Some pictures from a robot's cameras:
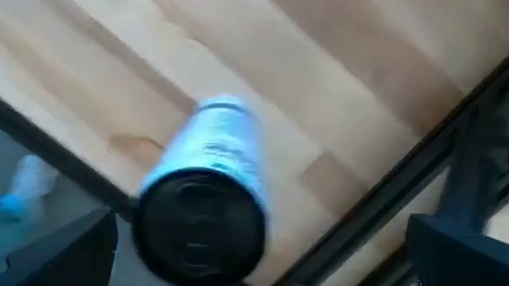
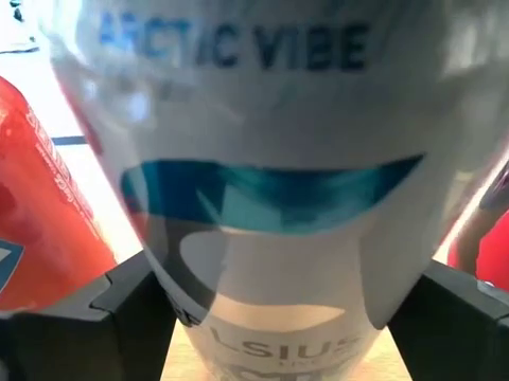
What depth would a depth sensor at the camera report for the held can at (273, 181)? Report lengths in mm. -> 43 mm or so.
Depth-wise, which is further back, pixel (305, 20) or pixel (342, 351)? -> Pixel (342, 351), I'd say.
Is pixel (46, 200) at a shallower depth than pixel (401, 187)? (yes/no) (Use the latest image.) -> No
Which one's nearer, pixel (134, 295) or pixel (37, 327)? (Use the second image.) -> Going with pixel (37, 327).
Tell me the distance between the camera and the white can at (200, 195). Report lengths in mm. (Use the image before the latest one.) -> 149 mm from the camera.
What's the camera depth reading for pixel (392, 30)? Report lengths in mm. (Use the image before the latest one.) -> Its depth is about 285 mm.
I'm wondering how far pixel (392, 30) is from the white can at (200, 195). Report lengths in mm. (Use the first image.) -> The distance is about 205 mm.
